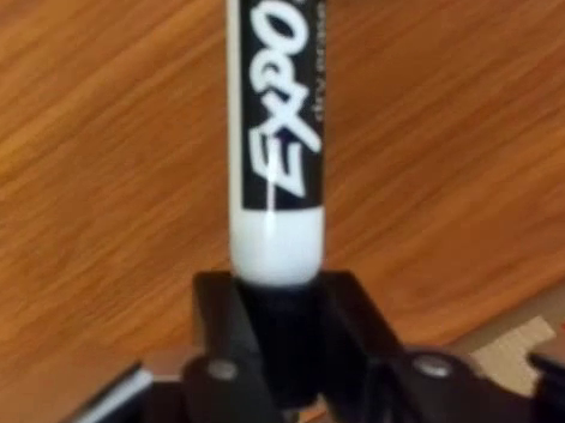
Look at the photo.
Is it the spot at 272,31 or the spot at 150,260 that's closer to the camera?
The nearer to the camera, of the spot at 272,31 and the spot at 150,260, is the spot at 272,31.
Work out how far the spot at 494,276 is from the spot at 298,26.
The distance from the spot at 494,276 to the spot at 298,26 is 210mm.
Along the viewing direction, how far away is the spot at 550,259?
Along the camera's viewing axis, the spot at 550,259 is 338mm out.
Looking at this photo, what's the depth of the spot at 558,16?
From the viewpoint of this photo, the spot at 558,16 is 298mm away.
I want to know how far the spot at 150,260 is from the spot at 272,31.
The segment joining the spot at 150,260 and the spot at 272,31 has a length of 180mm.
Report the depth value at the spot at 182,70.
The photo places the spot at 182,70 at a depth of 288mm.
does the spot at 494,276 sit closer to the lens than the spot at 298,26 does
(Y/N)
N
